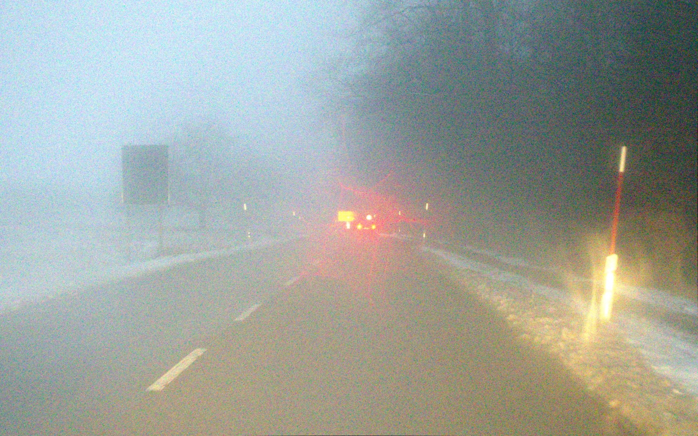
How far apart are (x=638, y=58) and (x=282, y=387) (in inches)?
705

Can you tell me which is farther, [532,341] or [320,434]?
[532,341]

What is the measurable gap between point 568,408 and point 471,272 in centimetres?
1981

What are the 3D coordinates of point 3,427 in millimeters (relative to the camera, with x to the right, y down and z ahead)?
(-2337, 1449, 8476)

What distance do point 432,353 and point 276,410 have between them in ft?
13.2

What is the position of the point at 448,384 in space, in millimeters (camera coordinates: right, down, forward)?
(875, 1462, 10701)

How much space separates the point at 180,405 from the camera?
957 centimetres

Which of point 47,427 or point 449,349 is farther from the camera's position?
point 449,349

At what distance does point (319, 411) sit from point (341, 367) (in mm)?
2587

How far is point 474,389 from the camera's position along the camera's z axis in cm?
1050

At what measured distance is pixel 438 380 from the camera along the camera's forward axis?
11081 millimetres

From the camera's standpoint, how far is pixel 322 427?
8.47 m

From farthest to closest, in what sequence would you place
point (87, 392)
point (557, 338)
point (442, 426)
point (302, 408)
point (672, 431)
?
point (557, 338) → point (87, 392) → point (302, 408) → point (442, 426) → point (672, 431)

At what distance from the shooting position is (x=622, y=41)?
25552 mm

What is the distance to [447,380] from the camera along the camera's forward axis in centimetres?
1100

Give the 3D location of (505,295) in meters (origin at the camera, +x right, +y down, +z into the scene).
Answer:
(2.67, 1.37, 20.96)

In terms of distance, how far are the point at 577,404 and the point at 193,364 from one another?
148 inches

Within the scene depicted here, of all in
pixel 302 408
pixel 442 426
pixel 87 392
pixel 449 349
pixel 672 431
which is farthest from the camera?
pixel 449 349

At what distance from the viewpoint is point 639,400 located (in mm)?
9459

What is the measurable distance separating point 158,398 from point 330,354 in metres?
3.19

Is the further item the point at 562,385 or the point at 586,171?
the point at 586,171

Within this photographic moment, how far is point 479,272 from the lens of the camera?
30125mm

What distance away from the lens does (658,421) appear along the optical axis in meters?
8.45
